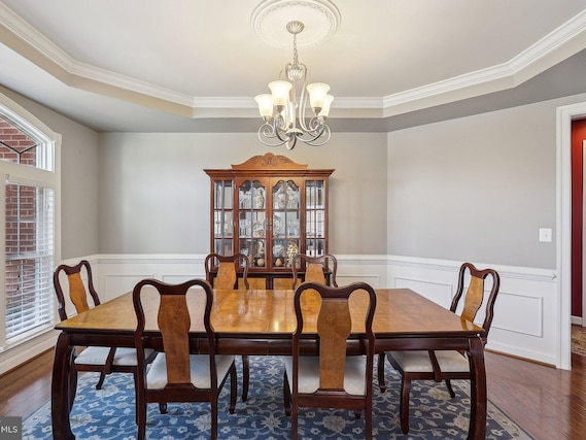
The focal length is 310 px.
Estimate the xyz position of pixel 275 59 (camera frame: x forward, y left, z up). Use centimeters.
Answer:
(263, 15, 134)

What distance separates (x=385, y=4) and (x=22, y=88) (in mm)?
2987

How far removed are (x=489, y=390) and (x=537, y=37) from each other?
107 inches

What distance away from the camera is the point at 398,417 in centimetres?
215

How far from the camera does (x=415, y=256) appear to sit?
389cm

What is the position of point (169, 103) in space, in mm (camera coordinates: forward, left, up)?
(3306, 1324, 1241)

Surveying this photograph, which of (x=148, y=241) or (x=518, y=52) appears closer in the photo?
(x=518, y=52)

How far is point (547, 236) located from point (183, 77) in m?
3.78

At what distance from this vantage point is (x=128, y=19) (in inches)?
81.9

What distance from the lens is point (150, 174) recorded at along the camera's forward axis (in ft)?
13.2

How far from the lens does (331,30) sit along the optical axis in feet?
6.98

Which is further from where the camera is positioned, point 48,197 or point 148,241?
point 148,241

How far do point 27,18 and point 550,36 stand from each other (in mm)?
3671

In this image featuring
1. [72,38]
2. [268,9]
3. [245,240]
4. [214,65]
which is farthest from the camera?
[245,240]

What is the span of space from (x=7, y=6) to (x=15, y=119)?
117 centimetres

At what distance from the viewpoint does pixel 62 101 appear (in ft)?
9.62

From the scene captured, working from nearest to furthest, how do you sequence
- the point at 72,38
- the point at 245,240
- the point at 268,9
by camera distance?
the point at 268,9 < the point at 72,38 < the point at 245,240

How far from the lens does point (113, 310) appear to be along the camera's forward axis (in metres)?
2.03

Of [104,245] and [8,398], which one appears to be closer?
[8,398]

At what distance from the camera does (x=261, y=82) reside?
3.09 metres

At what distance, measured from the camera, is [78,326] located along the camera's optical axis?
173 cm

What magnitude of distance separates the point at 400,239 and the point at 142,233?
330 centimetres

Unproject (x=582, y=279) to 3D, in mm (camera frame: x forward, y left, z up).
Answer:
(4041, -3559, -737)
